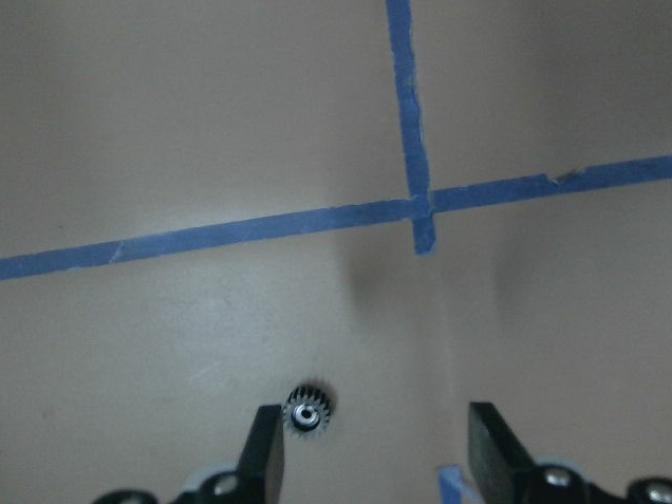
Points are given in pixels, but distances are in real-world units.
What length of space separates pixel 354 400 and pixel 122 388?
11.1 centimetres

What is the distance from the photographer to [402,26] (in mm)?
206

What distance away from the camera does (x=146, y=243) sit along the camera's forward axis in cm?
22.5

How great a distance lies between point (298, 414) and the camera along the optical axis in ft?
0.750

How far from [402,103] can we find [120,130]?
0.124m

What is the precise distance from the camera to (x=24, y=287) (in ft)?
0.756

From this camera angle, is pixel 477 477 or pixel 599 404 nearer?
pixel 477 477

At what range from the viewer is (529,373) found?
0.225 m

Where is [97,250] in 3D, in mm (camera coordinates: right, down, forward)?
(-109, 0, 226)

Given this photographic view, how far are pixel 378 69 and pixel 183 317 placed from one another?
0.465 ft

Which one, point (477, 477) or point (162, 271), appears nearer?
point (477, 477)

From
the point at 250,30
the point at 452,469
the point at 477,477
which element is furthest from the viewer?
the point at 452,469

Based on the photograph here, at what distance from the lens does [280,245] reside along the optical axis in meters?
0.222

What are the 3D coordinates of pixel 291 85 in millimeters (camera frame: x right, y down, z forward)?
(-19, -72, 212)

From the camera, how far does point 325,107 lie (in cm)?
21.3

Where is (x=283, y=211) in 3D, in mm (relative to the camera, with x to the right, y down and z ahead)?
(-23, -18, 220)

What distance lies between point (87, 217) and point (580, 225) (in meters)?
0.221

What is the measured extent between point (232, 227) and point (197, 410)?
90mm

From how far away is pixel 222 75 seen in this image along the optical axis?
21.3 centimetres

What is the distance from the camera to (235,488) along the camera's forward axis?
0.352 feet

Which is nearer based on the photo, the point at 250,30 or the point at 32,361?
the point at 250,30

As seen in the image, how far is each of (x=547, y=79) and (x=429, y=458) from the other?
7.02 inches

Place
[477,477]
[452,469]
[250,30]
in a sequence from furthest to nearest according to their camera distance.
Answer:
[452,469] > [250,30] > [477,477]
